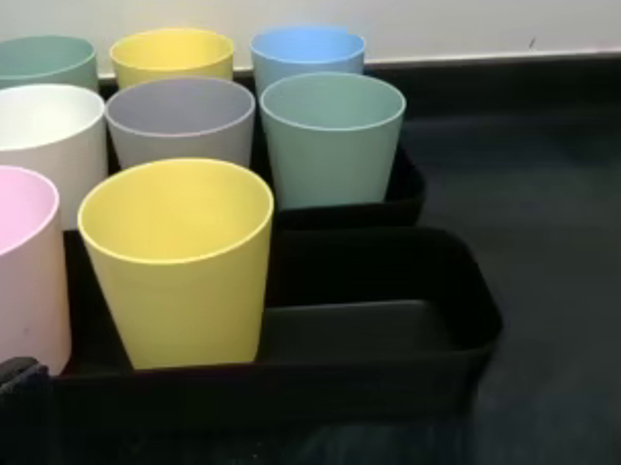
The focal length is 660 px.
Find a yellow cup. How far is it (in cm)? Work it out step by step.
Pixel: (172, 215)
Endpoints: (172, 159), (185, 363)
Apparent size = √((185 - 172)² + (363 - 159)²) = 204 px
Real size ≈ 8.5 cm
Depth = focal length · real size / apparent size = 660 · 8.5 / 204 = 27.5 cm
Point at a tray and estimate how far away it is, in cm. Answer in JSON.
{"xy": [380, 329], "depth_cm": 32.8}
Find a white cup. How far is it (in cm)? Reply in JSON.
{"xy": [31, 125], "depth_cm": 36.1}
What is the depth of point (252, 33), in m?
0.473
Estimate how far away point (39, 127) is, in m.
0.363
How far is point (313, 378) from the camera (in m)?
0.261
